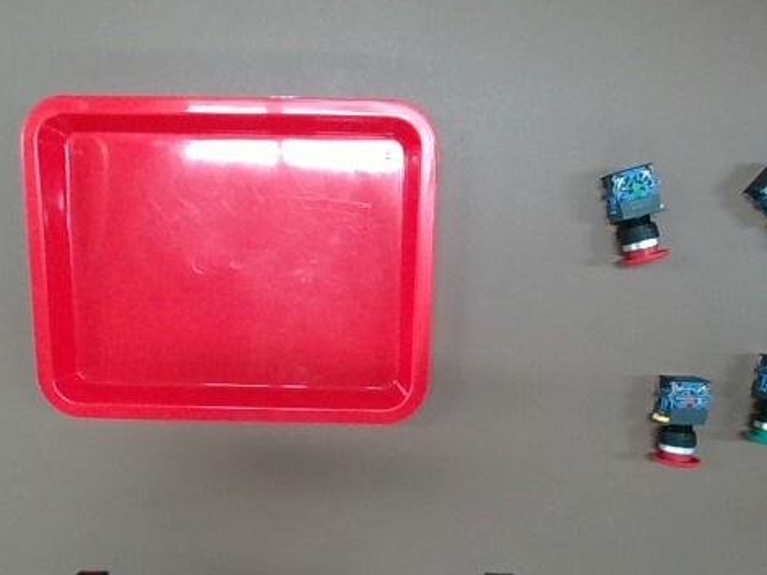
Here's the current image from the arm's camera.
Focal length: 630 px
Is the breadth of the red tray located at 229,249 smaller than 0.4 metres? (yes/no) yes
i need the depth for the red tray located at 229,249 roughly 0.537 metres
